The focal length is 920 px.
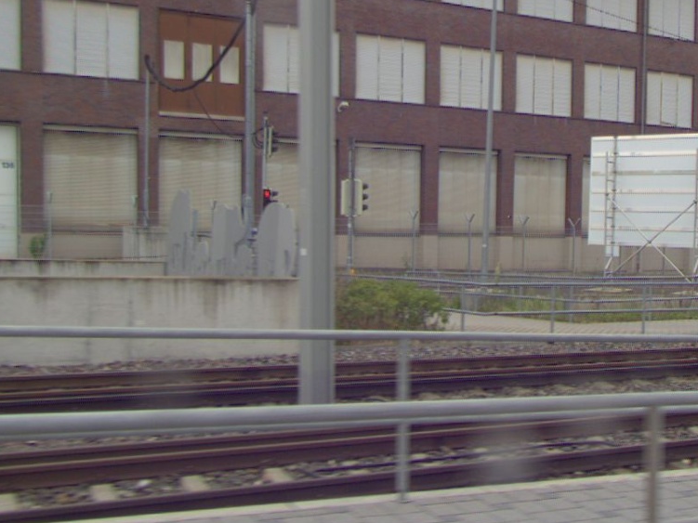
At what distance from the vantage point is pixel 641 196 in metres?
25.1

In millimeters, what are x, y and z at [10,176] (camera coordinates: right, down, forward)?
(-12029, -2952, 34088)

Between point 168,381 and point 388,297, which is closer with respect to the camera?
point 168,381

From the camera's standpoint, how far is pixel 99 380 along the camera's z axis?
35.9ft

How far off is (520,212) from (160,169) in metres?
17.0

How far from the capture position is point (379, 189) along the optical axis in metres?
40.0

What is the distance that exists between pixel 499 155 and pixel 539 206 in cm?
341

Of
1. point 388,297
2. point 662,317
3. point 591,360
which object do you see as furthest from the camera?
point 662,317

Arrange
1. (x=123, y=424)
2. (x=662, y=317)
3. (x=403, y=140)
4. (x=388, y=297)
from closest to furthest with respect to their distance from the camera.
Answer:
1. (x=123, y=424)
2. (x=388, y=297)
3. (x=662, y=317)
4. (x=403, y=140)

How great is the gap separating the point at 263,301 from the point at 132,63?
79.6ft

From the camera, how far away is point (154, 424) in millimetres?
8566

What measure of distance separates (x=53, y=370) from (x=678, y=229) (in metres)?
18.6

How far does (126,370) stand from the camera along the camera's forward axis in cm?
1097

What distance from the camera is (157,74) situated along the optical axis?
35638mm

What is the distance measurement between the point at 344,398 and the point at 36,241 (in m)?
26.4

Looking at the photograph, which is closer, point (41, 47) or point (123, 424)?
point (123, 424)

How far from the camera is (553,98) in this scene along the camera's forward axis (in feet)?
142

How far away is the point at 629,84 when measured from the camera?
149ft

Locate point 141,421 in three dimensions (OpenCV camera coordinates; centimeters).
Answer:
(-190, 143, 870)

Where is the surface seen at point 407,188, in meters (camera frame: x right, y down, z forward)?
(2.68, -3.15, 40.56)

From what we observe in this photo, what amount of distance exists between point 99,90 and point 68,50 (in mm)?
1715

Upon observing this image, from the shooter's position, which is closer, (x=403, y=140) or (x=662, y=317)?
(x=662, y=317)

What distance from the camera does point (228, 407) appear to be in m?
9.44
